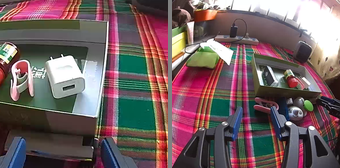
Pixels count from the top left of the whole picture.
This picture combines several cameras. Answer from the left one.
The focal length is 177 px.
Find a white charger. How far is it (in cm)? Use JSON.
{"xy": [65, 77], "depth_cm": 16.9}
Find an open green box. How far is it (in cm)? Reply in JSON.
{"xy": [91, 65], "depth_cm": 20.8}
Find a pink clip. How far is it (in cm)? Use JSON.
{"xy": [21, 79], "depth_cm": 18.9}
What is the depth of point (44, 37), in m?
0.25
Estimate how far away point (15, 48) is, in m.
0.21
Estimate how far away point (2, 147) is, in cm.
15.1
